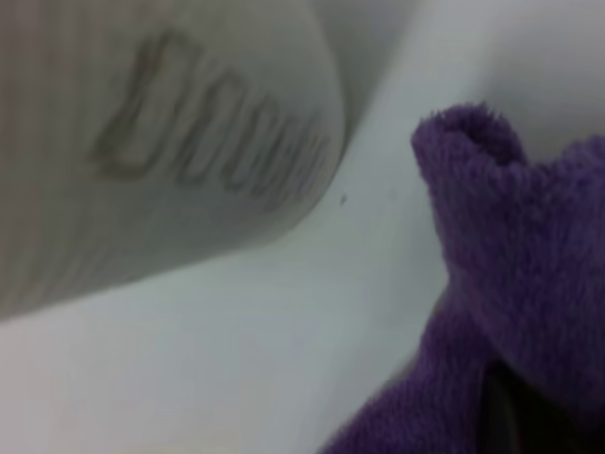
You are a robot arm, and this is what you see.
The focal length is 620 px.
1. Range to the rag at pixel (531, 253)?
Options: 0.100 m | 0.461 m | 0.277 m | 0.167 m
0.100 m
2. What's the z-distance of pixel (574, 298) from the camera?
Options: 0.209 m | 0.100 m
0.100 m
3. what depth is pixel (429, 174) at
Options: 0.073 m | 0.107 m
0.107 m
